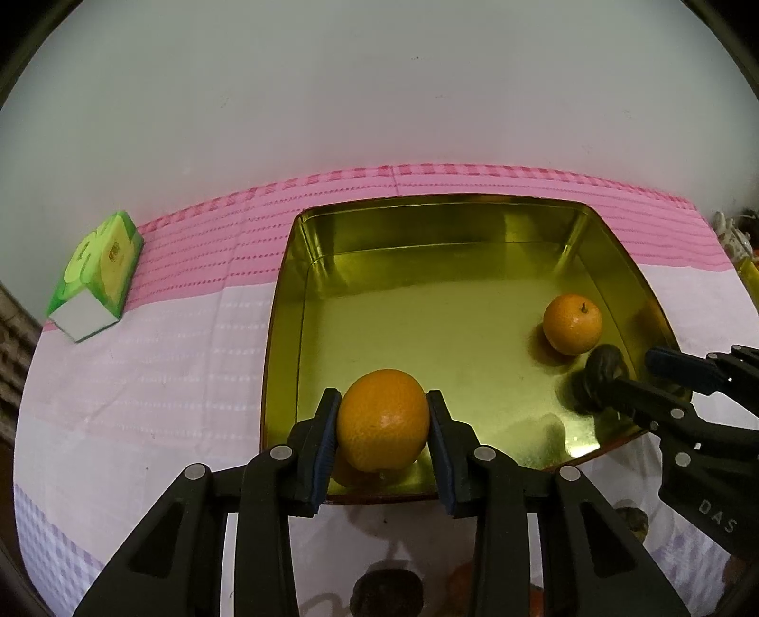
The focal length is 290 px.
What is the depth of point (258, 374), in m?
0.171
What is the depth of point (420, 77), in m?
0.210
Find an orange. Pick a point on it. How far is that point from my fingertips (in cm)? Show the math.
Where the fingertips would meet: at (380, 397), depth ≈ 13.1 cm
Orange: at (383, 414), depth ≈ 9.4 cm
Forward = object depth - fingertip depth = 9.4 - 13.1 = -3.7 cm
Right of the fingertips ≈ 0.1 cm
Down from the fingertips ≈ -0.4 cm
Straight-line distance = √(forward² + right² + down²) = √((-3.7)² + 0.1² + (-0.4)²) = 3.7 cm
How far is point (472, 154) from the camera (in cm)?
28.2
